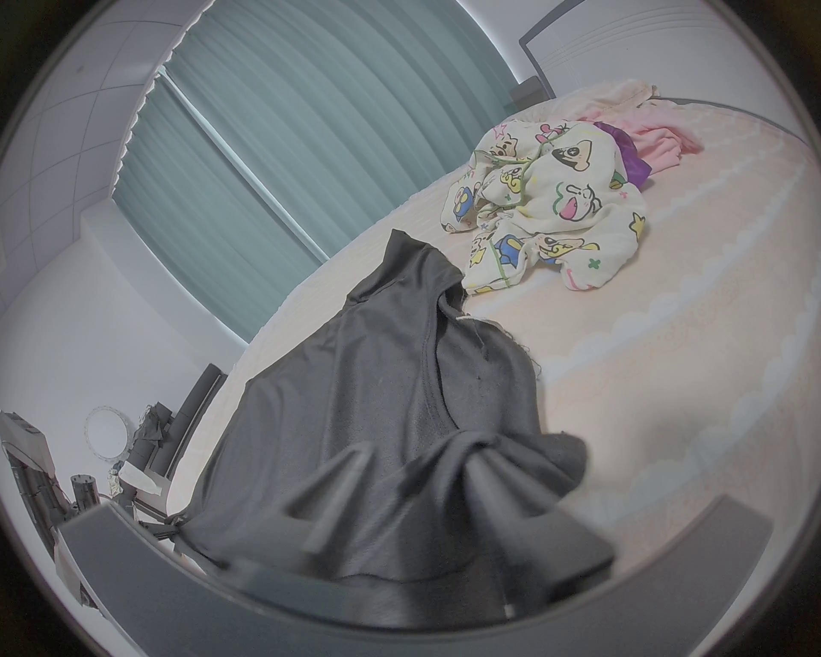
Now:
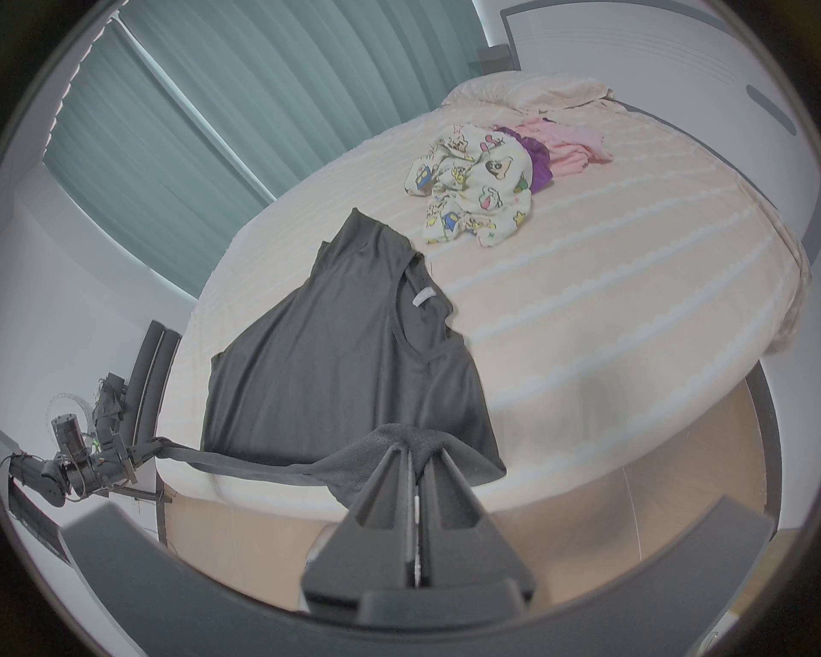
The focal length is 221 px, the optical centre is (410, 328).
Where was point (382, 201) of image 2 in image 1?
hidden
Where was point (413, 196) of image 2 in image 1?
[454, 233]
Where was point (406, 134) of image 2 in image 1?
[450, 181]
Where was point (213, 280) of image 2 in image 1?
[260, 335]
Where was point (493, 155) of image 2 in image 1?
[559, 145]
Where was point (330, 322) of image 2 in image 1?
[315, 420]
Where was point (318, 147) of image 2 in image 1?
[368, 209]
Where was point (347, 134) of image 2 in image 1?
[396, 194]
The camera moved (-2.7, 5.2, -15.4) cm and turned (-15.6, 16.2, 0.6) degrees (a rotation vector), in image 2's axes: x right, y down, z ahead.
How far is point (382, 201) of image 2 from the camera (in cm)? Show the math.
Match in image 1: hidden, so can't triangulate
Estimated depth ~ 49.0 cm
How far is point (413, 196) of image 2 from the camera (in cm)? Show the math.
Match in image 1: (454, 233)
Lens distortion: too large to triangulate
Estimated depth ~ 44.5 cm
